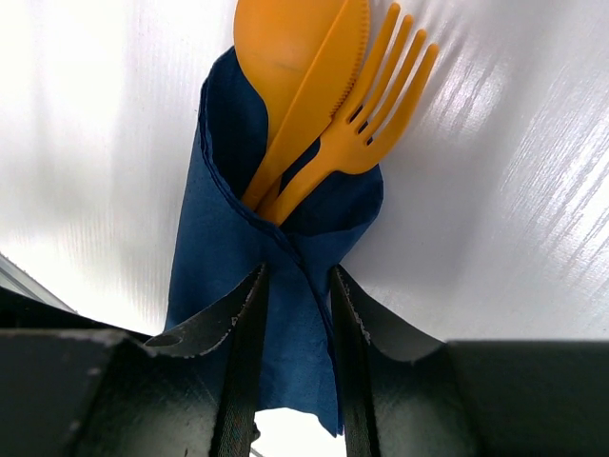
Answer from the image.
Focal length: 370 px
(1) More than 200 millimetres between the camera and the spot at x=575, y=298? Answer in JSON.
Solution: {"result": false}
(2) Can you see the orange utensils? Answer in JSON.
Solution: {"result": true}
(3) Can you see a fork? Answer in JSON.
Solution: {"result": true}
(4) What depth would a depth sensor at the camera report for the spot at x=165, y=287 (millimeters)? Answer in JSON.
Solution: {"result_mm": 208}
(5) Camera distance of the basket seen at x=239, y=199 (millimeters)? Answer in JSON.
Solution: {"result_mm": null}
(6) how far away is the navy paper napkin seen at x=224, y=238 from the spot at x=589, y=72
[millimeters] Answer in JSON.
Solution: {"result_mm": 129}
